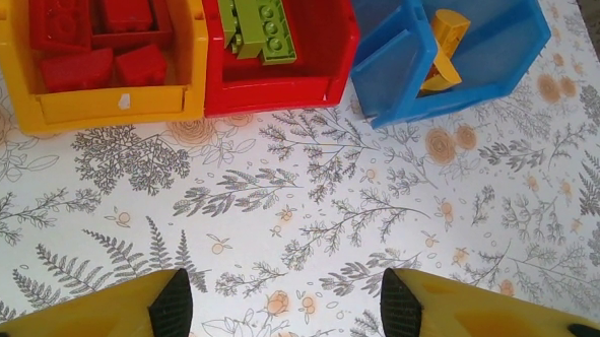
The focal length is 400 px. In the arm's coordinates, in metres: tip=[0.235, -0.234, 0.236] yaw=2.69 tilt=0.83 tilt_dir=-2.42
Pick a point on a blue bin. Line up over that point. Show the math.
Blue bin: pixel (498, 20)
Going straight down, the gripper lands at: (165, 271)
Offset right in the picture ≈ 0.283 m
Offset up in the picture ≈ 0.226 m
Picture right, in the arm's axes = (cos(yaw), sin(yaw)) = (cos(2.69), sin(2.69)) = (-0.900, 0.436)
Picture up, in the arm's axes = (-sin(yaw), cos(yaw)) = (-0.436, -0.900)
Move = offset right × picture right + offset up × picture up = 0.283 × (-0.900, 0.436) + 0.226 × (-0.436, -0.900) = (-0.353, -0.080) m
New position = tip + move = (0.235, -0.234) + (-0.353, -0.080) = (-0.118, -0.314) m
Length of the move = √((-0.353)² + (-0.080)²) = 0.362 m
Lined up to begin with (within 0.02 m)? 0.362 ≥ 0.02, so no
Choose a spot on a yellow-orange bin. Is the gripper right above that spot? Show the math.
Yellow-orange bin: pixel (103, 107)
Going straight down, the gripper lands at: (165, 271)
Offset right in the picture ≈ -0.054 m
Offset up in the picture ≈ 0.107 m
Picture right, in the arm's axes = (cos(yaw), sin(yaw)) = (cos(2.69), sin(2.69)) = (-0.900, 0.436)
Picture up, in the arm's axes = (-sin(yaw), cos(yaw)) = (-0.436, -0.900)
Move = offset right × picture right + offset up × picture up = -0.054 × (-0.900, 0.436) + 0.107 × (-0.436, -0.900) = (0.002, -0.120) m
New position = tip + move = (0.235, -0.234) + (0.002, -0.120) = (0.237, -0.354) m
Length of the move = √(0.002² + (-0.120)²) = 0.120 m
Lined up (within 0.02 m)? 0.120 ≥ 0.02, so no
